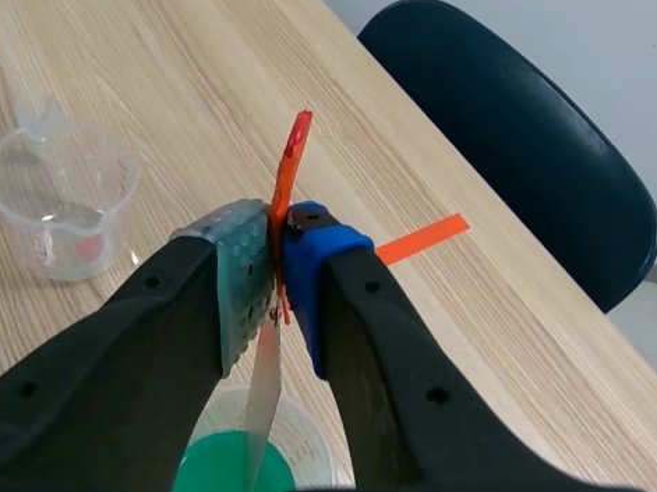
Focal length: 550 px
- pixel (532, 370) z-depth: 18 inches
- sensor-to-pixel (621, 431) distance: 18 inches
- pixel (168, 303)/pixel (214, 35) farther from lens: pixel (214, 35)
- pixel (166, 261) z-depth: 4 inches
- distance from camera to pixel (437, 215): 21 inches
